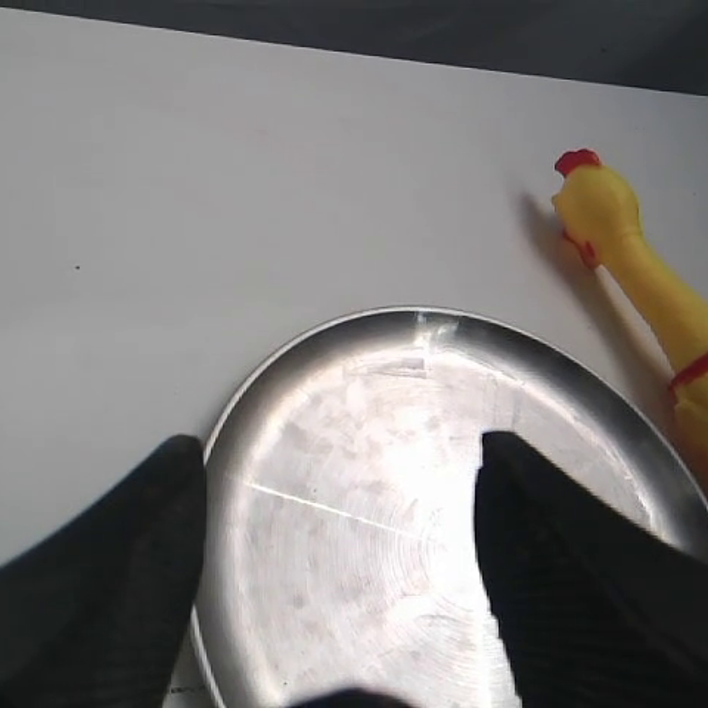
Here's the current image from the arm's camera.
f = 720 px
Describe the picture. A gripper's dark fingers are over a round, shiny metal plate on a white surface, with a yellow rubber chicken lying at the right.
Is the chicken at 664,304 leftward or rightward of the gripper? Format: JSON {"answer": "right"}
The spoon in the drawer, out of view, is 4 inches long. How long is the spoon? The spoon is 4 inches long.
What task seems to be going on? Perhaps moving a toy onto a plate
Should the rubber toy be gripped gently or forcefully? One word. Gently
